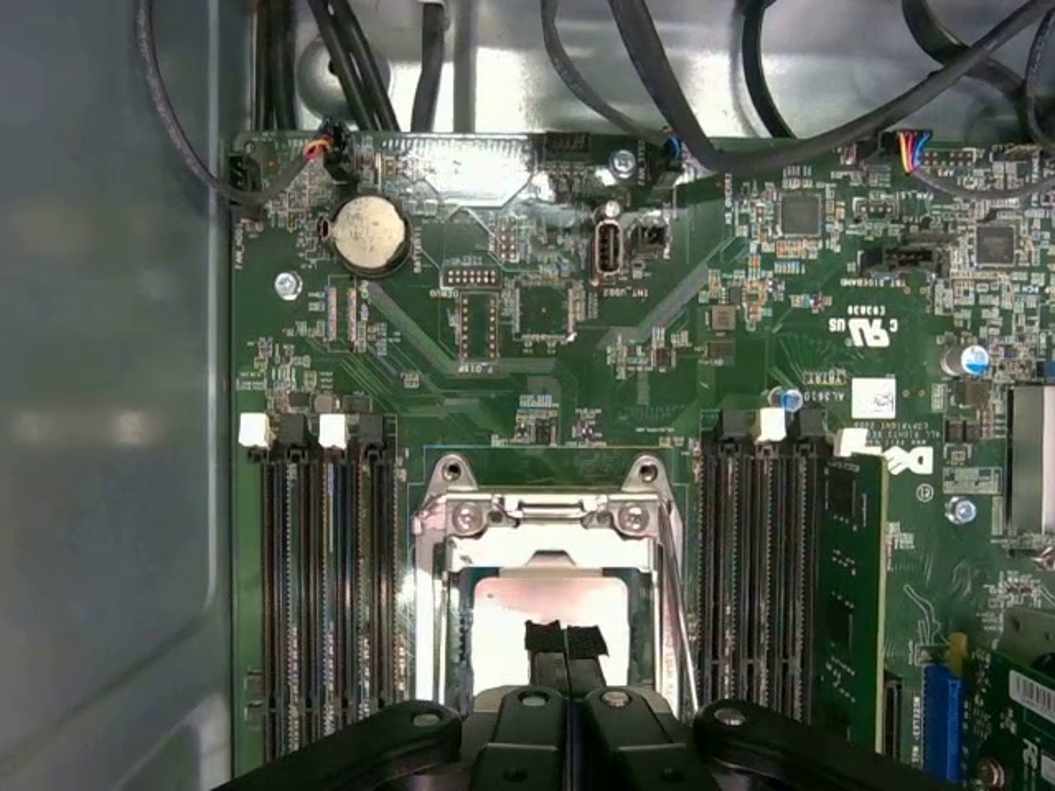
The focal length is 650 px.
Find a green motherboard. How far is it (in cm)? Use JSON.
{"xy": [548, 312], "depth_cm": 18.8}
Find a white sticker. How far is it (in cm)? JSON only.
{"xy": [874, 396], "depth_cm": 19.1}
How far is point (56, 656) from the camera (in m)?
0.119
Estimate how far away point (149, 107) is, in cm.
14.9
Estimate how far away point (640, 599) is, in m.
0.187
